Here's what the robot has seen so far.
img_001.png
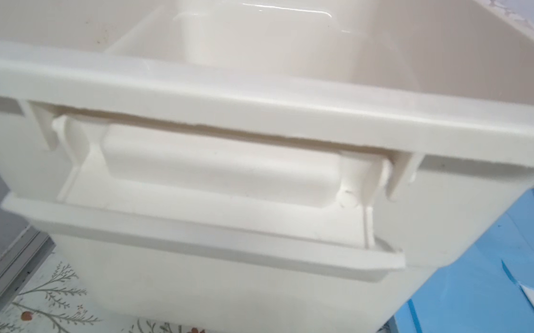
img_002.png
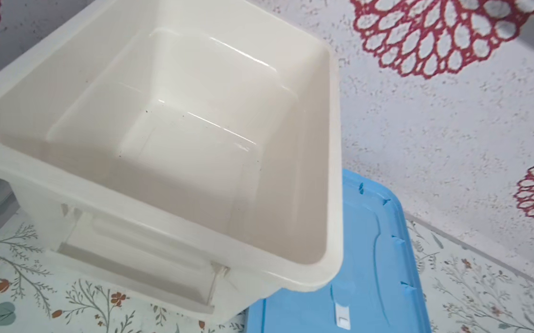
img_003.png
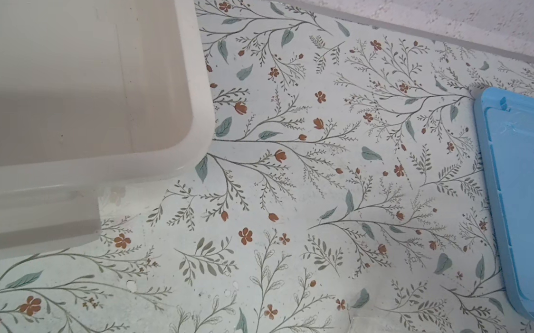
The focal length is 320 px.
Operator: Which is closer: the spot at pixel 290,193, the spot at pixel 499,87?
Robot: The spot at pixel 290,193
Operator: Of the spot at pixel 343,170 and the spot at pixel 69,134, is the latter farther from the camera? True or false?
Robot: False
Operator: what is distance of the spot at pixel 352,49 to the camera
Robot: 50.4 centimeters
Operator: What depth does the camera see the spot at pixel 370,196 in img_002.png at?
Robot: 54.7 centimeters
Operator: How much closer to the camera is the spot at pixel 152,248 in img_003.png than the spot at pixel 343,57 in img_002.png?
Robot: 15.7 centimeters
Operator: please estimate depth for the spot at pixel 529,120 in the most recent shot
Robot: 56.6 centimeters
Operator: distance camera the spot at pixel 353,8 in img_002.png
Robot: 43.1 centimeters
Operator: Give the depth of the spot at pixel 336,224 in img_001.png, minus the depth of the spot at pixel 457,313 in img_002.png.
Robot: -36.5 centimeters
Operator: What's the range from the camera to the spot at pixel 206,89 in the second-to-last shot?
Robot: 47.4 centimeters
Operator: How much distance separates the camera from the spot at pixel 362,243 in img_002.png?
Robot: 47.3 centimeters
